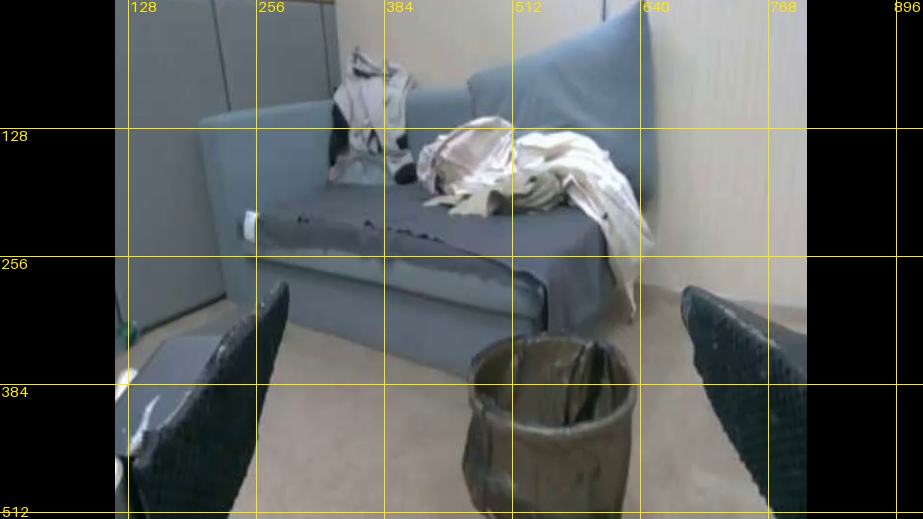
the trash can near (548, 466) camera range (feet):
2
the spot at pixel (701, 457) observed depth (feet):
3
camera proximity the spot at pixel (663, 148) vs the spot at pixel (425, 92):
spot at pixel (663, 148)
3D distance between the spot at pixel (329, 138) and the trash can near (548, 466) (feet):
6
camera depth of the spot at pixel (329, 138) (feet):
7
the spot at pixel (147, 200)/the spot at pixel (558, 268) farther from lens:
spot at pixel (147, 200)
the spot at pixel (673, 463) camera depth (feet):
3
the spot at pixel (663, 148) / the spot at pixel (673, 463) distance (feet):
3
